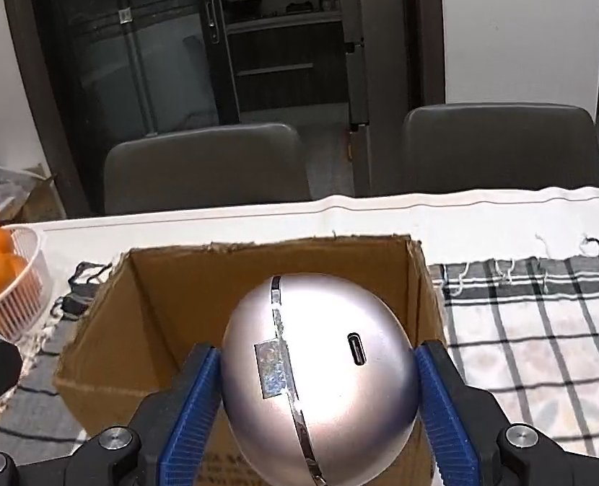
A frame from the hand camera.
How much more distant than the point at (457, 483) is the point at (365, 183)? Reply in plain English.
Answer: It's 1783 mm deeper.
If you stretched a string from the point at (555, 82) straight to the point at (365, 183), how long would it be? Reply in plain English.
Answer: About 886 mm, straight-line.
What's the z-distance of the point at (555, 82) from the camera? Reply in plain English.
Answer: 1269 mm.
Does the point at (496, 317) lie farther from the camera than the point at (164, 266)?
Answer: yep
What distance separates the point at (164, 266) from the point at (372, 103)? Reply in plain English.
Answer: 1453 mm or so.
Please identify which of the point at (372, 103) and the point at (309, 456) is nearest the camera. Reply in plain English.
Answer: The point at (309, 456) is the nearer one.
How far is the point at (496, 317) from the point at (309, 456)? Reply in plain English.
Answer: About 396 mm.
